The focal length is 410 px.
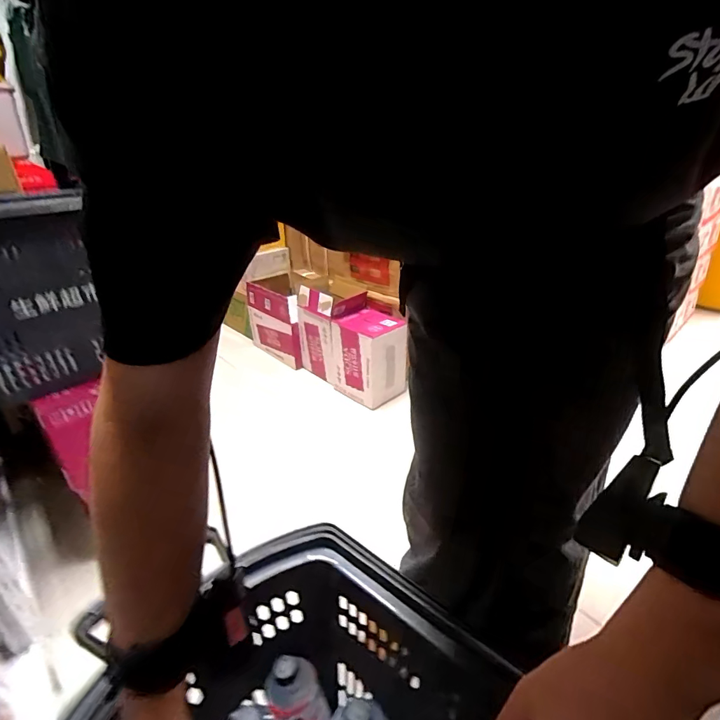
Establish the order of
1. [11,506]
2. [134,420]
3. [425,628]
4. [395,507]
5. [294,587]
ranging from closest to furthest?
[134,420]
[425,628]
[294,587]
[11,506]
[395,507]

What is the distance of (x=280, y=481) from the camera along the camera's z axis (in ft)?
5.36

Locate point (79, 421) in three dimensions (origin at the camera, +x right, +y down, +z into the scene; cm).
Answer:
(-56.6, 12.3, 84.5)

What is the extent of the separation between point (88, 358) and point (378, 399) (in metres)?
0.86

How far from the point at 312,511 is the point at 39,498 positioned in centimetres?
85.6

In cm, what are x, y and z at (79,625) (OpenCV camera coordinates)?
(-30.3, 28.7, 45.8)

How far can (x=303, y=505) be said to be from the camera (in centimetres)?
161.3

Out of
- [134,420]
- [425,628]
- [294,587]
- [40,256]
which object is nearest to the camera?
[134,420]

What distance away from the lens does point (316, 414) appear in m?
1.73

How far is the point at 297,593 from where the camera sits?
549 millimetres

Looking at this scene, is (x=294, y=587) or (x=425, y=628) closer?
(x=425, y=628)

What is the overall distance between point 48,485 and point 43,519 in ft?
0.37

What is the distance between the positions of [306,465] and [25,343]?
1.09 metres

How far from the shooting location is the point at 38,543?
1089mm

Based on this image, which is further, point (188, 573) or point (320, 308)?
point (320, 308)

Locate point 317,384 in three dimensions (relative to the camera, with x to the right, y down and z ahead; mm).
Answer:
(-182, 103, 1750)

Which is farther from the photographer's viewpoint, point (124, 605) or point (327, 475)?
point (327, 475)

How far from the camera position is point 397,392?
1525 mm

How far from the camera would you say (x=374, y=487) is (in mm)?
1669

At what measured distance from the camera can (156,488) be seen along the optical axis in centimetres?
27.7

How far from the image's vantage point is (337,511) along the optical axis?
1.61 meters

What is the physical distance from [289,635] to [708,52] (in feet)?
2.38

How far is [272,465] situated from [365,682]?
1121 mm
